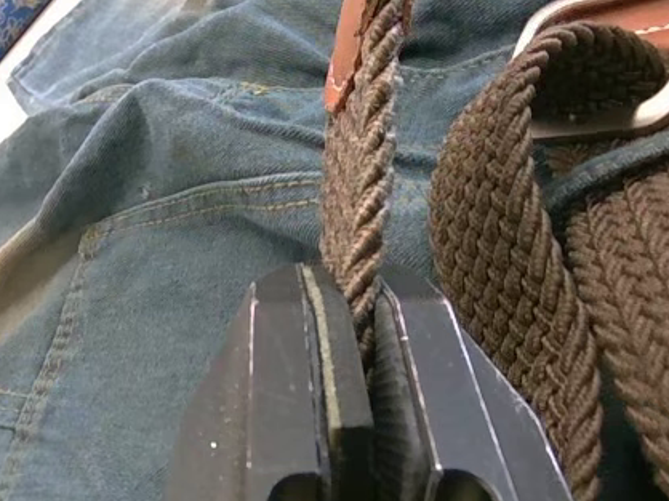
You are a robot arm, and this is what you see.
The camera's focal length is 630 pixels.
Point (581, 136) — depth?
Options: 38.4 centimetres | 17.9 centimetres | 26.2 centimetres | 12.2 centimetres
12.2 centimetres
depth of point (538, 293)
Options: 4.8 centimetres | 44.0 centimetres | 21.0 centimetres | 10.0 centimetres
10.0 centimetres
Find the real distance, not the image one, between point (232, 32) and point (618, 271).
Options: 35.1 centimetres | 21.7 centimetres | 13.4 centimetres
21.7 centimetres
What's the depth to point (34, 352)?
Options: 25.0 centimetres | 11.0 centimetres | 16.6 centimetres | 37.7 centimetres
25.0 centimetres
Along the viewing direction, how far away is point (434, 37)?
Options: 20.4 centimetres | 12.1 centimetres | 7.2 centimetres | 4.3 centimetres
20.4 centimetres
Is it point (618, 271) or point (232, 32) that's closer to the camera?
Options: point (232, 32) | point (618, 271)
point (618, 271)
